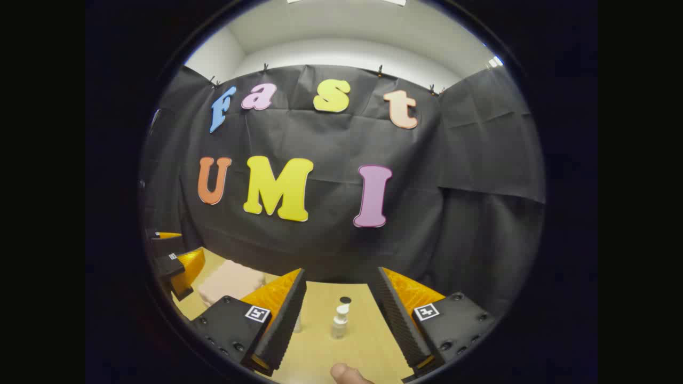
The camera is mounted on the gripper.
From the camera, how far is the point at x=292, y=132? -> The camera is 75.4 cm from the point at x=292, y=132.
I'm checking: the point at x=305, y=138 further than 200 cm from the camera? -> No.
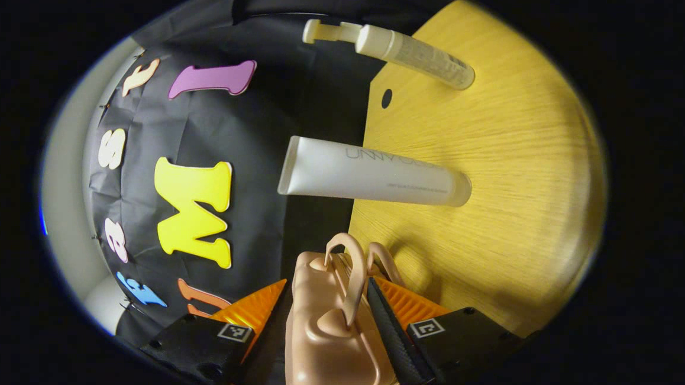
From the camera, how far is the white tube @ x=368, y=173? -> The camera is 12.3 cm from the white tube @ x=368, y=173.
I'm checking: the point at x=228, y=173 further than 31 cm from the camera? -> Yes.
